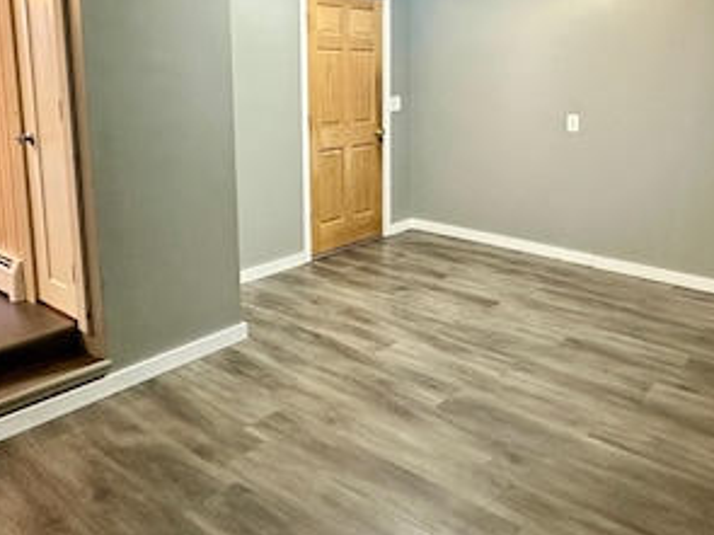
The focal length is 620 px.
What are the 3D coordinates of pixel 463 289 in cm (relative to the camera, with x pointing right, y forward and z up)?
(76, 431, -12)

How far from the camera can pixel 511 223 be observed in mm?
5058

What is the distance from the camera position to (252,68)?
14.2 feet

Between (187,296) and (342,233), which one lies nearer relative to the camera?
(187,296)

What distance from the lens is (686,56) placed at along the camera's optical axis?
3.67 metres

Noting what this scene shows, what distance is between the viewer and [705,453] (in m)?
2.49

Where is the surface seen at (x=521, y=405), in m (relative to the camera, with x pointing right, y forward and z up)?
(0.78, 2.93, -0.61)

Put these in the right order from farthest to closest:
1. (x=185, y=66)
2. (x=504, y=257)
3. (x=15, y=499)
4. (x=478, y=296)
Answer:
(x=504, y=257) > (x=478, y=296) > (x=185, y=66) > (x=15, y=499)

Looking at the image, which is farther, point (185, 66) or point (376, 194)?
point (376, 194)

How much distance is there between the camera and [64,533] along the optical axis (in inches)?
96.1

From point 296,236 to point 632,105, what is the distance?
8.79ft

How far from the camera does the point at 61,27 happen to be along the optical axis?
282 cm

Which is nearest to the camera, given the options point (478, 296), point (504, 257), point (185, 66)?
point (185, 66)

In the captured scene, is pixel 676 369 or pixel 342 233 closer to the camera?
pixel 676 369

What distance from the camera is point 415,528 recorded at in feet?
7.51

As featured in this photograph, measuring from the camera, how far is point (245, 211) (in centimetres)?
455

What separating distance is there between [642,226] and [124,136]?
11.0 feet

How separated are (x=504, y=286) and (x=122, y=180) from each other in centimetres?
249

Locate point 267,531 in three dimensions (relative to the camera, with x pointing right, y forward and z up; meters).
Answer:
(-0.26, 2.36, -0.83)

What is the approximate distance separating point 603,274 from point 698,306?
30.1 inches

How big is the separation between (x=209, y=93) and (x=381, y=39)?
7.59 ft

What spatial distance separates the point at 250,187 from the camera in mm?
4545

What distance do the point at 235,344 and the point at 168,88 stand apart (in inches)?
55.7
